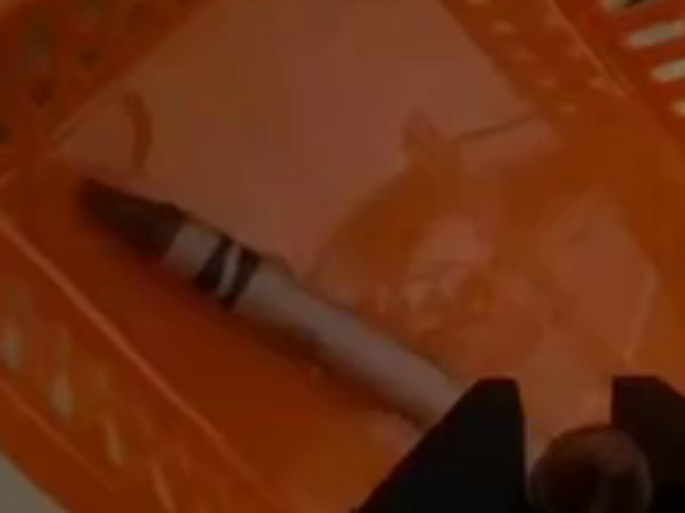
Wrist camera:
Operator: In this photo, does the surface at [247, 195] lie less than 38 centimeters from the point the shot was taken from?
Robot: Yes
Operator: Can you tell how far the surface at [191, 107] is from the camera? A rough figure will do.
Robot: 16 centimeters
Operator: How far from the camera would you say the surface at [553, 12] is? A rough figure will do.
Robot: 18 centimeters
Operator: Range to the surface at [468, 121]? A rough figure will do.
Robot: 18 centimeters
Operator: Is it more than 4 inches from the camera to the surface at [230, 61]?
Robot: Yes
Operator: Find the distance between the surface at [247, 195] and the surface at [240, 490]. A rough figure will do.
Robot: 4 centimeters
